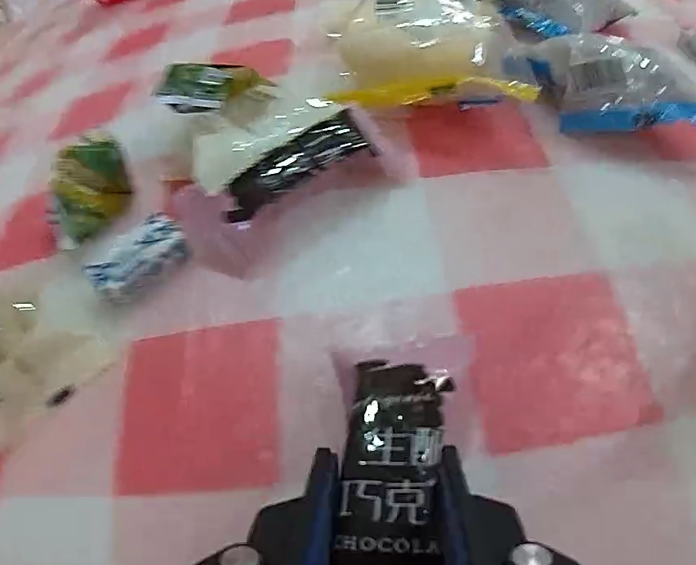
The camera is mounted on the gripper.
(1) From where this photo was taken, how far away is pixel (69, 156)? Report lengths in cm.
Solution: About 19.5 cm
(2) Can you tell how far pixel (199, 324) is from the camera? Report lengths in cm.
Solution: About 16.7 cm
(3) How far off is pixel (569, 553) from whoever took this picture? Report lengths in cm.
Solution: About 10.3 cm
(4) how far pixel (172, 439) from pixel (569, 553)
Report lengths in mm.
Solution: About 117 mm
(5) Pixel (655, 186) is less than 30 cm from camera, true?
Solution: Yes
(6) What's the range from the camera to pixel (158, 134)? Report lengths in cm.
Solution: About 25.4 cm
